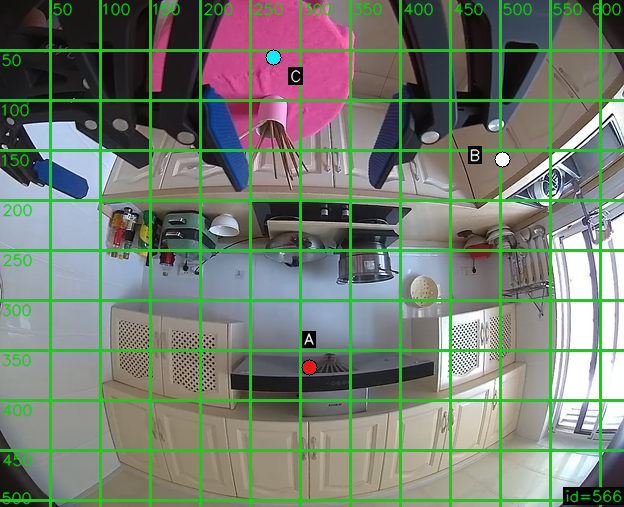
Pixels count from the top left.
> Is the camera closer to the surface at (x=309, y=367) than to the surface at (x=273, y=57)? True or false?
False.
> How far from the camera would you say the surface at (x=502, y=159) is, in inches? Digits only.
32.1
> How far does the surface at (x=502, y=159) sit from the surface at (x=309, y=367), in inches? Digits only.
55.4
